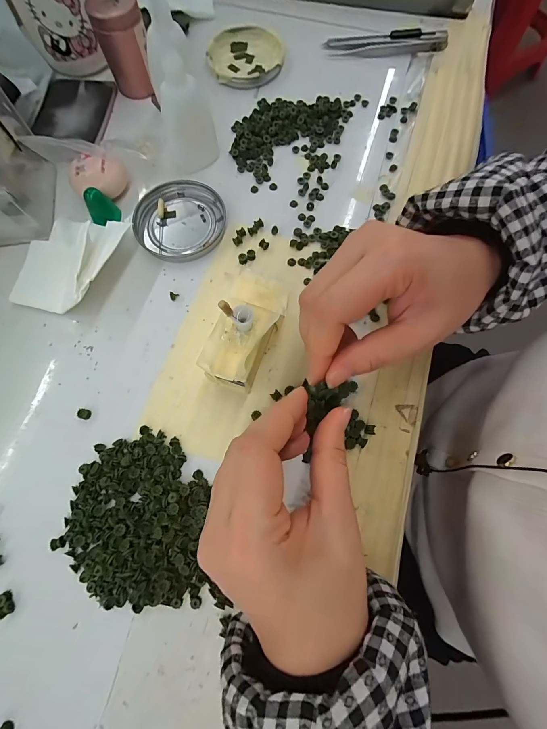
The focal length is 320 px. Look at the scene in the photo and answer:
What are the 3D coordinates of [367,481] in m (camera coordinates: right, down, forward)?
(0.066, 0.082, 0.224)

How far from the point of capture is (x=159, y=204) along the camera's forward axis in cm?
28.3

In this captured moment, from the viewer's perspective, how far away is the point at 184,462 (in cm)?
22.5

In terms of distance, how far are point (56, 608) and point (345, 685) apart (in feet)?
0.623

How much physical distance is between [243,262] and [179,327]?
0.251 feet

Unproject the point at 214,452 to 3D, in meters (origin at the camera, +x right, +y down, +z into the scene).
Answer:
(-0.042, 0.064, 0.229)

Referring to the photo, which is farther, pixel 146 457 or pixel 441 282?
pixel 146 457

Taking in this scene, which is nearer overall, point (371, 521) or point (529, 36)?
point (371, 521)

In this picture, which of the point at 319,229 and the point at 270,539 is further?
the point at 319,229

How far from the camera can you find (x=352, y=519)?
148 mm

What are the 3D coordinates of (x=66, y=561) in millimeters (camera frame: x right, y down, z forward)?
(-134, 128, 206)

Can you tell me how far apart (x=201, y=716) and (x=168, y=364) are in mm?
219

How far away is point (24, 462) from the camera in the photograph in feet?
0.751

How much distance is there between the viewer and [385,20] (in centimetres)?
36.1

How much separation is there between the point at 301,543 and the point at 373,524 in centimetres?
10.9

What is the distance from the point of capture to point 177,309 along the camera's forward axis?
0.261m

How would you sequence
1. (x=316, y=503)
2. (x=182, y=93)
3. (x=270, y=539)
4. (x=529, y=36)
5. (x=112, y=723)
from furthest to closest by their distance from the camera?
(x=529, y=36) → (x=182, y=93) → (x=112, y=723) → (x=316, y=503) → (x=270, y=539)

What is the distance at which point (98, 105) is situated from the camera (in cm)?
31.7

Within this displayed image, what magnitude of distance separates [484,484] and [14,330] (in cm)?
37.1

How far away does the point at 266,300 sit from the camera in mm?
226

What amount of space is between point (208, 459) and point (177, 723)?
0.148m

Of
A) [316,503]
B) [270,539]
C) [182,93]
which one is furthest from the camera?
[182,93]

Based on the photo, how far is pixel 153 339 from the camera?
254mm
